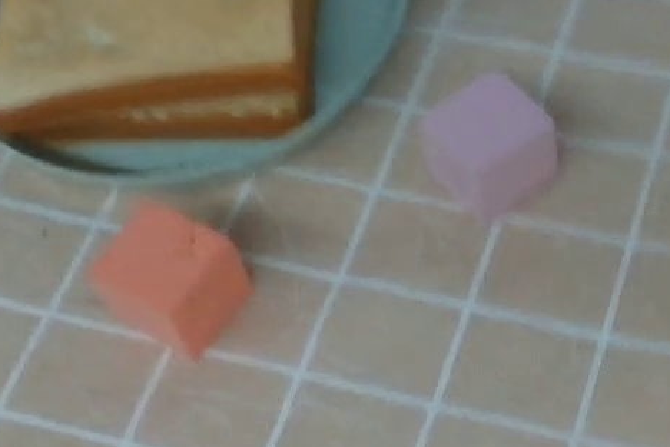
Q1. Pushing the orange block at (169, 278) away from the lilac block at (488, 128): left or right, camera view?
A1. left

Q2. Suppose a caption reads 'the orange block at (169, 278) appears on the right side of the lilac block at (488, 128)'. Is the caption in error?
A2. yes

